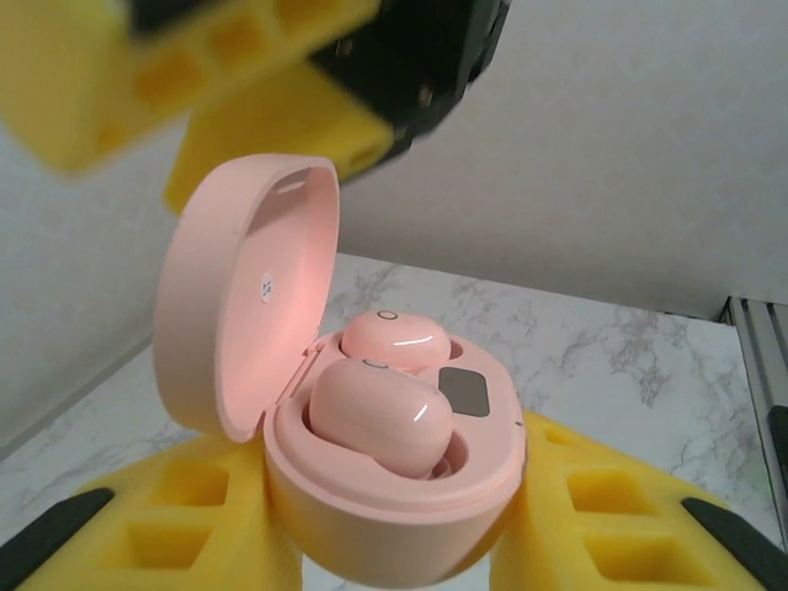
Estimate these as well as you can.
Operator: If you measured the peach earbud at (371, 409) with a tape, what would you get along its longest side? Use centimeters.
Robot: 2.0
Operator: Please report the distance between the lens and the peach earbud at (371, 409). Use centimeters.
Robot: 6.2
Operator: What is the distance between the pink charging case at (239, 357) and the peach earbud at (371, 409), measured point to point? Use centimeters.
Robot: 2.3
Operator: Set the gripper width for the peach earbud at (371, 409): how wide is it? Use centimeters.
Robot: 1.2
